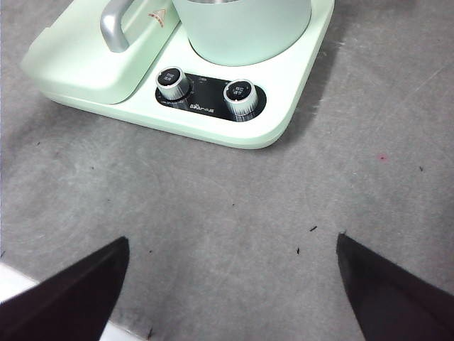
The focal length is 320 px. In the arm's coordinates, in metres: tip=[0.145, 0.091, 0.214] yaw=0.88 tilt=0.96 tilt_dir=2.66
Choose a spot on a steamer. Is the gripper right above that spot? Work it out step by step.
Steamer: at (241, 29)
Going straight down, the gripper lands at: (293, 318)
Error right in the image ≈ -0.016 m
Error up in the image ≈ 0.253 m
Image right, in the arm's axes = (cos(yaw), sin(yaw)) = (cos(0.88), sin(0.88)) = (0.637, 0.771)
Image up, in the arm's axes = (-sin(yaw), cos(yaw)) = (-0.771, 0.637)
Move = error right · image right + error up · image up = -0.016 · (0.637, 0.771) + 0.253 · (-0.771, 0.637) = (-0.205, 0.149) m
New position = tip + move = (0.145, 0.091) + (-0.205, 0.149) = (-0.060, 0.240) m
Length of the move = √((-0.205)² + 0.149²) = 0.253 m
Lined up (within 0.02 m)? 0.253 ≥ 0.02, so no
